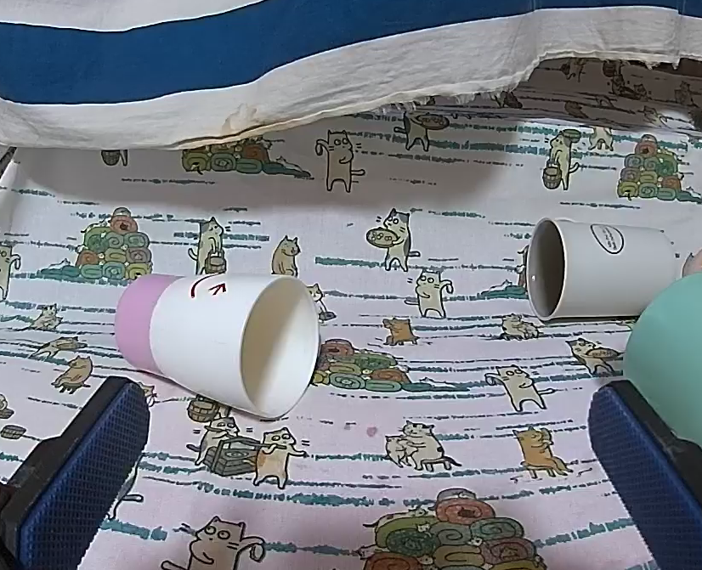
**Question:** depth from camera for pixel (501,62)
Report lengths in m.
**Answer:** 0.310 meters

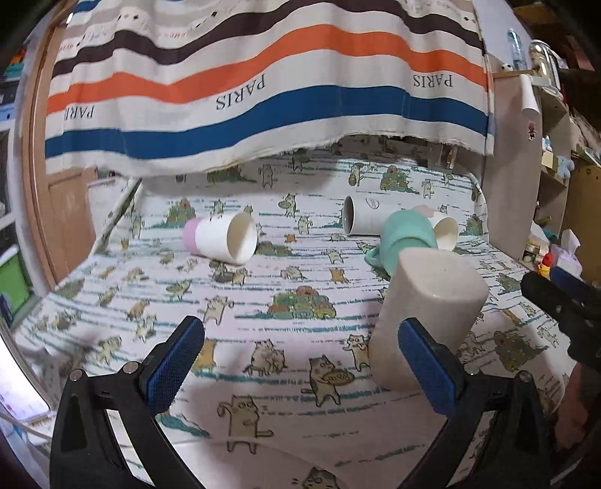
**Question:** depth from camera for pixel (328,206)
Report lengths in m.
**Answer:** 0.506 meters

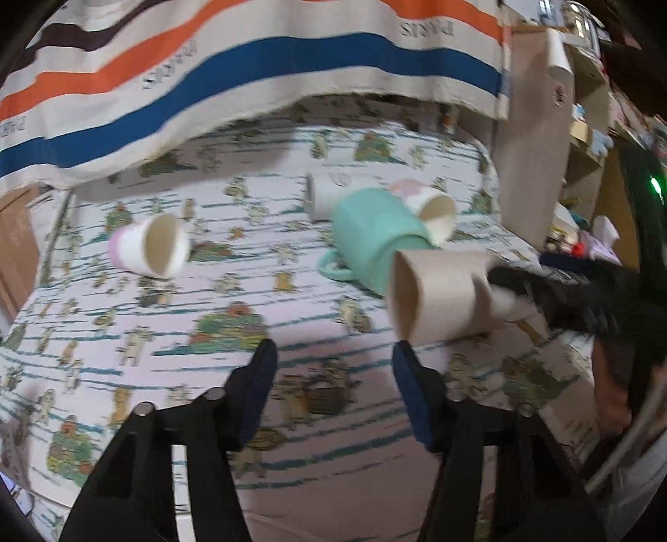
**Question:** depth from camera for pixel (268,130)
Report lengths in m.
**Answer:** 0.373 meters

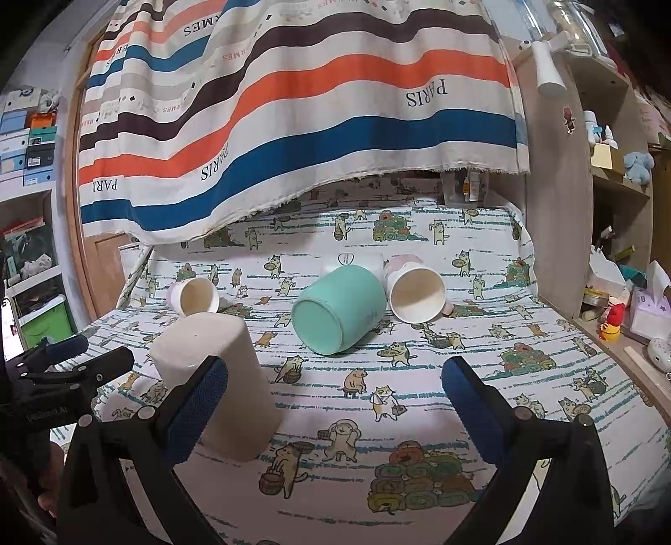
**Question:** depth from camera for pixel (531,307)
Report lengths in m.
**Answer:** 0.349 meters

